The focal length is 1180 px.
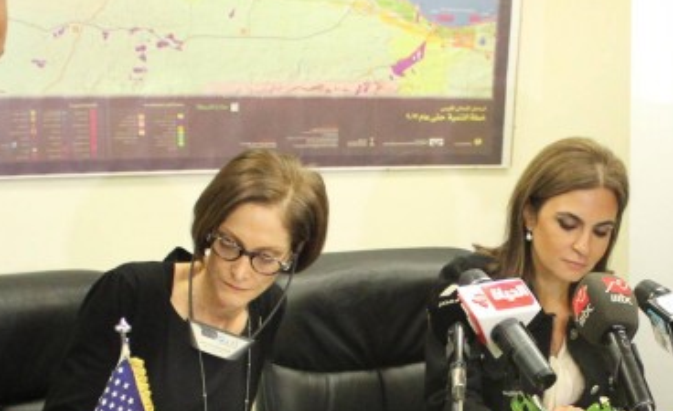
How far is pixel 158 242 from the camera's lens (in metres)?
3.16

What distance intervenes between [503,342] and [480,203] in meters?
1.80

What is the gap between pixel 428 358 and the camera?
102 inches

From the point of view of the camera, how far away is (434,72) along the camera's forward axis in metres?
3.45

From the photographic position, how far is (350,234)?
11.2 feet

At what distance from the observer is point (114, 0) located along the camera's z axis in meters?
2.99

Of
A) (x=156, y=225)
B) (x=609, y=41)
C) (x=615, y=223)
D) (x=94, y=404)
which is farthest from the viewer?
(x=609, y=41)

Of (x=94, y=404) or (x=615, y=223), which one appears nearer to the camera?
(x=94, y=404)

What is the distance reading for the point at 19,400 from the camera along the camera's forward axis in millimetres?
2516

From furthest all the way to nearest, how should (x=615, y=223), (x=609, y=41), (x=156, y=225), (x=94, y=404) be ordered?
1. (x=609, y=41)
2. (x=156, y=225)
3. (x=615, y=223)
4. (x=94, y=404)

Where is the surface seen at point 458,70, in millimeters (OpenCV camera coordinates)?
(354, -392, 3484)

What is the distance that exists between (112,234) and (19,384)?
0.68 m

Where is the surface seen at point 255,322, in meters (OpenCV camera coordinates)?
(-0.17, 0.24, 2.45)

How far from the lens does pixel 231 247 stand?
7.39 ft

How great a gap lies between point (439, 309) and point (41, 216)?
1.20 m

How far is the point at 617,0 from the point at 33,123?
184 centimetres

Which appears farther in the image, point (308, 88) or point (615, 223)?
point (308, 88)

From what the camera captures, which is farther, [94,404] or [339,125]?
[339,125]

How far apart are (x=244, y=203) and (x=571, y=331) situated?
2.63 feet

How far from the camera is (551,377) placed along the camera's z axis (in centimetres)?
166

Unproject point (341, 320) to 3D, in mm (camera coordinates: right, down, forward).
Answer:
(11, 279, 2851)

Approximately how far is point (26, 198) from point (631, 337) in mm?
1620

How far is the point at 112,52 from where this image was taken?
3.00 m
